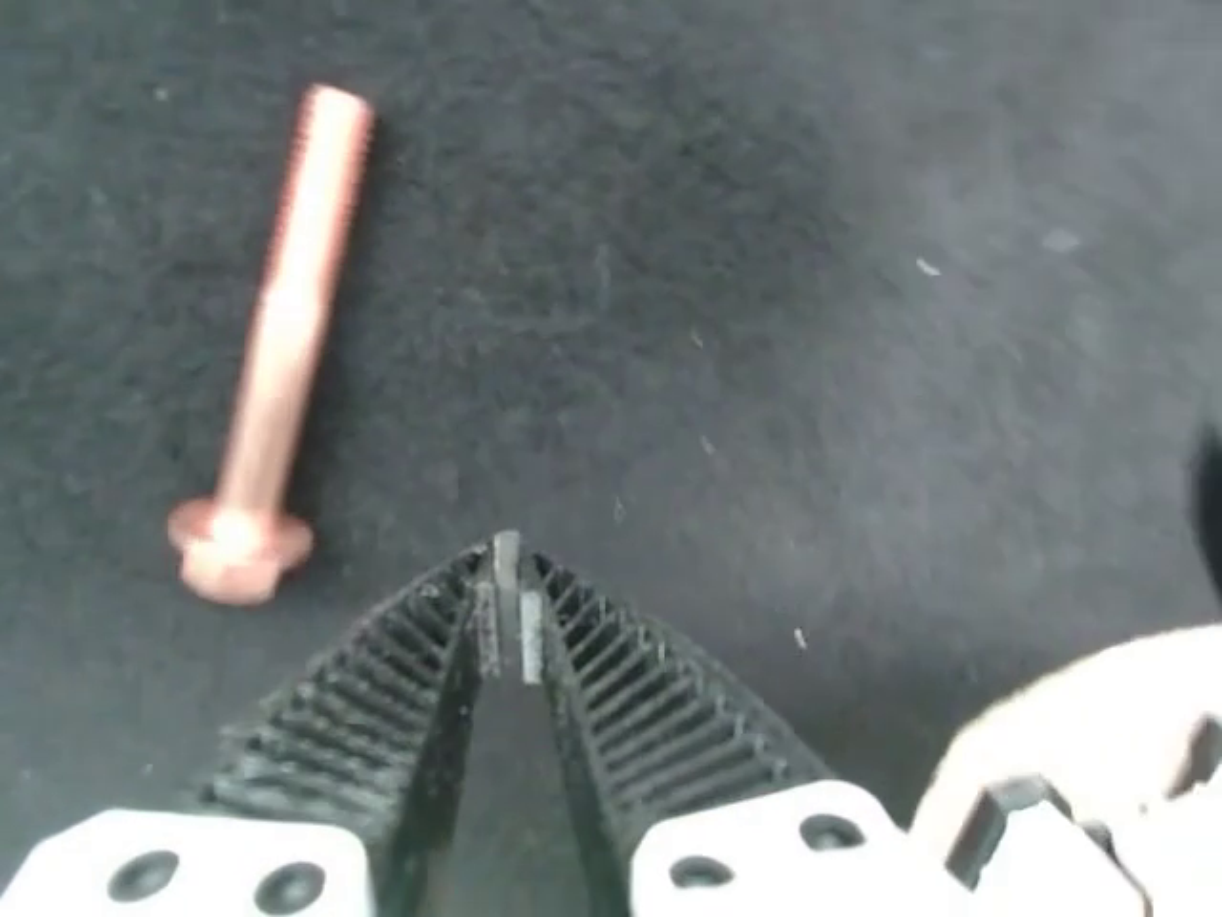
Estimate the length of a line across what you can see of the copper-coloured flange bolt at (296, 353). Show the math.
Actual size ≈ 7.8 cm
Opposite edges: (218, 602), (373, 112)
Size in pixels = √((373 − 218)² + (602 − 112)²) = 514 px
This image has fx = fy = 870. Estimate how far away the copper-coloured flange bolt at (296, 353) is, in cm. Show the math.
Depth = focal length × actual size ÷ size in pixels = 870 × 7.8 ÷ 514 = 13.2 cm
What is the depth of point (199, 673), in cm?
15.0
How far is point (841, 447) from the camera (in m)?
0.14
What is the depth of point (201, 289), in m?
0.13
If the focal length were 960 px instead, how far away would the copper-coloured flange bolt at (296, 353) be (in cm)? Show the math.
Depth = focal length × actual size ÷ size in pixels = 960 × 7.8 ÷ 514 = 14.6 cm
